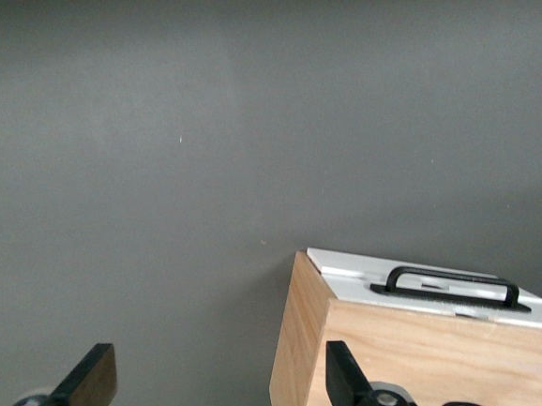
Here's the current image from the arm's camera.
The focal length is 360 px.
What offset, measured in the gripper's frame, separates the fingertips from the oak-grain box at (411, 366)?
19.7 centimetres right, 11.2 centimetres down and 23.2 centimetres forward.
